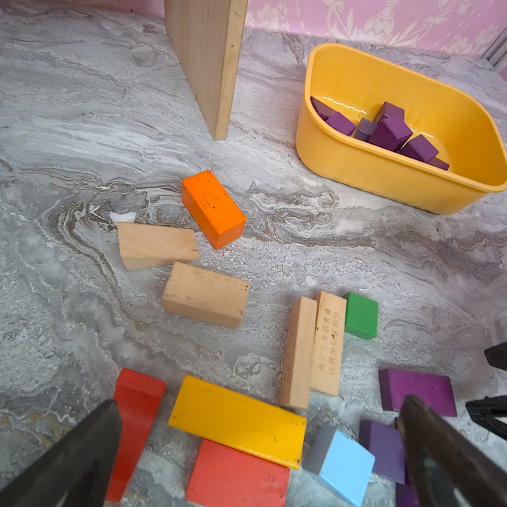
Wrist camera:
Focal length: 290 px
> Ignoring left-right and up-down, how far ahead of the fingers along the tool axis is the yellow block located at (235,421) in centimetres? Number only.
5.9
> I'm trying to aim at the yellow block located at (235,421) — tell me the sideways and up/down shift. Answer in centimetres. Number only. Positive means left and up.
[1.7, -9.3]
